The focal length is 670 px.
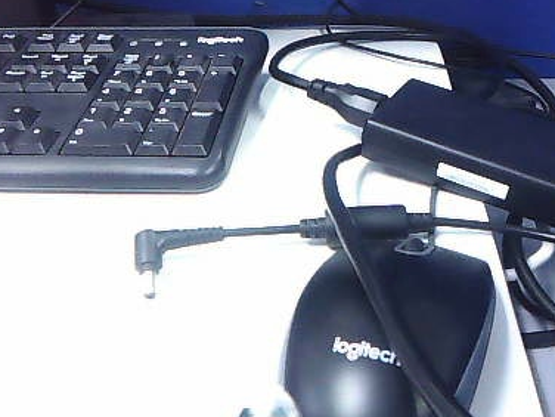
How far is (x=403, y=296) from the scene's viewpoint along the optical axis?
0.213 meters

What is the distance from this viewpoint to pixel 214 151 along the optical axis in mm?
338

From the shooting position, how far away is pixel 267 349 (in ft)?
0.812

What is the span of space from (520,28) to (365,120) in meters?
0.275

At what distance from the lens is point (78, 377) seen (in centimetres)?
24.5

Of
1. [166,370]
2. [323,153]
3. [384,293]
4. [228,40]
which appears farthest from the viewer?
[228,40]

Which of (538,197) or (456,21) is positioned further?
(456,21)

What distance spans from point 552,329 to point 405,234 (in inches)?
3.75

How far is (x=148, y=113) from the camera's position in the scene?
0.362 m

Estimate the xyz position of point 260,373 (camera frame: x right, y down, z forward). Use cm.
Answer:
(-0.6, 5.7, 23.9)

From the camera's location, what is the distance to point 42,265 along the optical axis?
0.985 ft

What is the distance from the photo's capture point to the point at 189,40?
1.392 ft

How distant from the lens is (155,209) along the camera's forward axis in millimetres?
329

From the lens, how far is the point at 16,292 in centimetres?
28.7

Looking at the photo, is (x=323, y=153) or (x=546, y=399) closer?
(x=546, y=399)

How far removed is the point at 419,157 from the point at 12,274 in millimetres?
187

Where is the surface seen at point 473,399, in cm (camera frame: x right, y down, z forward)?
(6.3, 6.1, 21.8)

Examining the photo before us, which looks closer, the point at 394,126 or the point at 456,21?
the point at 394,126

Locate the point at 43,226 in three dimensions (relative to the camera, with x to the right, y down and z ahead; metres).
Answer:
(-0.109, 0.008, 0.324)

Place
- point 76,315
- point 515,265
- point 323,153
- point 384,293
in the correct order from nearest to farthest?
point 384,293, point 76,315, point 515,265, point 323,153

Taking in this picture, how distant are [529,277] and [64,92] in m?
0.268

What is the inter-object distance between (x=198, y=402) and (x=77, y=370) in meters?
0.048

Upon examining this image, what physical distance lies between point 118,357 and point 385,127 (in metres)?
0.157
